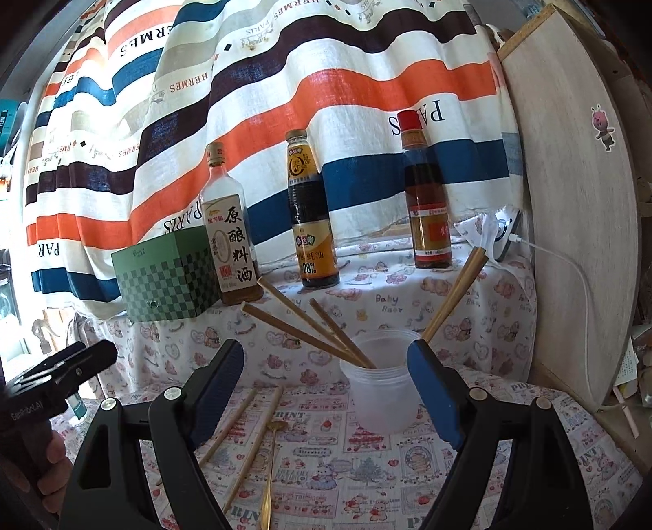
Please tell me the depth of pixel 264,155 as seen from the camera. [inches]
Roughly 14 inches.
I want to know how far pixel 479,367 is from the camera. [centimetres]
33 centimetres.
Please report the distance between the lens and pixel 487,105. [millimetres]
About 264 millimetres from the camera.
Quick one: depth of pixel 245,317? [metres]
Close to 0.35 metres.
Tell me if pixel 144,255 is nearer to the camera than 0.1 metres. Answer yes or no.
no
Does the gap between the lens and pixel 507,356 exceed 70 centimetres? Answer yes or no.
no
